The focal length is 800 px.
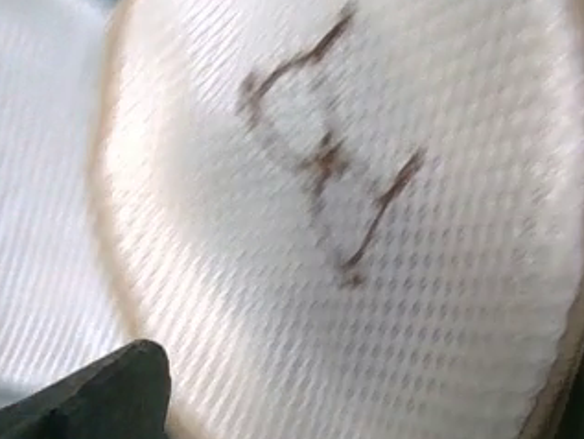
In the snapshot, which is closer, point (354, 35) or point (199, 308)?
point (354, 35)

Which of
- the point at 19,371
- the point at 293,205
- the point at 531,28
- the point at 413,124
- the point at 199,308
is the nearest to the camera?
the point at 531,28

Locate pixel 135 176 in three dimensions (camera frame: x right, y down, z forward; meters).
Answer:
(-0.038, -0.011, 0.208)

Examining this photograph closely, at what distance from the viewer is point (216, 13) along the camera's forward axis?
7.32 inches

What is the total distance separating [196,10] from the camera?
7.51 inches

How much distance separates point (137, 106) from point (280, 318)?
0.070m

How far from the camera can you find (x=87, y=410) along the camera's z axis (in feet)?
0.380

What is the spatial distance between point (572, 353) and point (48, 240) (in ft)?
0.715

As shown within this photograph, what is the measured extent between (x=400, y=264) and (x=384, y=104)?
0.030 m

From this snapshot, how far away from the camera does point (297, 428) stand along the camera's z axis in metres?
0.168

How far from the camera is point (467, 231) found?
0.136 m

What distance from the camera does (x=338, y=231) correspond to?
0.530ft

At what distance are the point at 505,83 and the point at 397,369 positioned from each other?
57mm

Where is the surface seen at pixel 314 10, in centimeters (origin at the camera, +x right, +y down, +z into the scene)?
(0.5, -4.2, 16.3)

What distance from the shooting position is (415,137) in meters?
0.146

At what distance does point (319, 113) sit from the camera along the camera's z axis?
0.164 meters

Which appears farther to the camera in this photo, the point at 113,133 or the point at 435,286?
the point at 113,133

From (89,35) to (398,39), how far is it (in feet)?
0.465

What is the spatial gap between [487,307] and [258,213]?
0.205 feet

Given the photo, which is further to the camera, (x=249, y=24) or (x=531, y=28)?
(x=249, y=24)

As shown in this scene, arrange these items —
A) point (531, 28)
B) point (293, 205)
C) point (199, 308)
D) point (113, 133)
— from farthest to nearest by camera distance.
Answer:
point (113, 133) > point (199, 308) > point (293, 205) > point (531, 28)

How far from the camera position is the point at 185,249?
195 millimetres

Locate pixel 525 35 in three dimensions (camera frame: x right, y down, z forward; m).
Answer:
(0.038, -0.029, 0.126)
